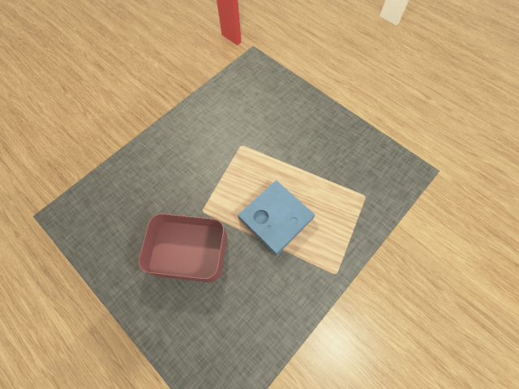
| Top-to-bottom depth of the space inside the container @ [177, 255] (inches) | 2.6 |
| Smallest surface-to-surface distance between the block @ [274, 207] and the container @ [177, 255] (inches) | 1.9 |
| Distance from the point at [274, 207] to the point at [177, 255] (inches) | 11.2 |
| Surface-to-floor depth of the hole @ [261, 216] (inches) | 0.5 |
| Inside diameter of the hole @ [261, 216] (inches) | 1.6 |
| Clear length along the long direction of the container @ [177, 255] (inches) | 7.4 |
